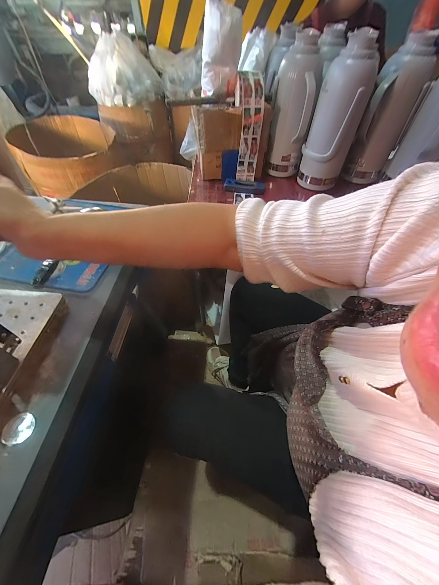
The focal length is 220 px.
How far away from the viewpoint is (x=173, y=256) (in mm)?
291

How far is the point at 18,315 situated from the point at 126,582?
2.432 ft

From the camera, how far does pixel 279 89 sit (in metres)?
0.691

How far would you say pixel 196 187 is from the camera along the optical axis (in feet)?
2.709

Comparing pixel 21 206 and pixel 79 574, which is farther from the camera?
pixel 79 574

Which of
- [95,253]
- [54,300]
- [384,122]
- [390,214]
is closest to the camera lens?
[390,214]

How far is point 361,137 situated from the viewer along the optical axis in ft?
2.400

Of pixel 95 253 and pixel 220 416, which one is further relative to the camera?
pixel 220 416

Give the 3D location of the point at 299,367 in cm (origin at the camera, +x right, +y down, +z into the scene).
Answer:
(11.3, 10.6, 31.2)

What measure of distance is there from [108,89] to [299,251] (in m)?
2.350

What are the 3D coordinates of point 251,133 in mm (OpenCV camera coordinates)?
(101, -509, 705)

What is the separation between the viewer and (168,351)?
961mm

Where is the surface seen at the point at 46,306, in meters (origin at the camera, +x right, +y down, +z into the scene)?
(-0.279, 0.023, 0.356)

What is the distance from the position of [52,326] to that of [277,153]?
0.846 m

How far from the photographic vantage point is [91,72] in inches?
69.58

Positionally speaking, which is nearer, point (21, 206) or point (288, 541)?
point (21, 206)

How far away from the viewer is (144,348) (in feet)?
2.998

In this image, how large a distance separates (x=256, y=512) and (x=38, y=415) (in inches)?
28.84

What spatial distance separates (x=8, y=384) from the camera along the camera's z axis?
11.06 inches

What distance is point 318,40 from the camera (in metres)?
0.652

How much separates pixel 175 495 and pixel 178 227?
0.828m

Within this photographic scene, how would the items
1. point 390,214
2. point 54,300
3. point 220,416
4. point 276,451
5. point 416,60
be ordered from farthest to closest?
point 416,60 → point 220,416 → point 276,451 → point 54,300 → point 390,214

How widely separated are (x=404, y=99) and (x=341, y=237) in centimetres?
86.3
